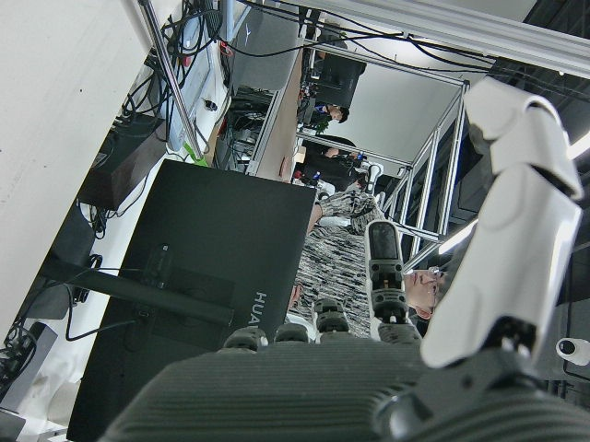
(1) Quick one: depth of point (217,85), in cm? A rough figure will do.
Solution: 137 cm.
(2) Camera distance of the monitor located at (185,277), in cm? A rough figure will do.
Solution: 76 cm.
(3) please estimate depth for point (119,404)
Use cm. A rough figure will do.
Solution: 72 cm.
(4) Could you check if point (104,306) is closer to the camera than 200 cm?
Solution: Yep.
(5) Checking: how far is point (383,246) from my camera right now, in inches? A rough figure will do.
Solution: 10 in.
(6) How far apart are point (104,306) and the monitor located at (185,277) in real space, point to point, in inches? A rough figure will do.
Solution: 13 in.
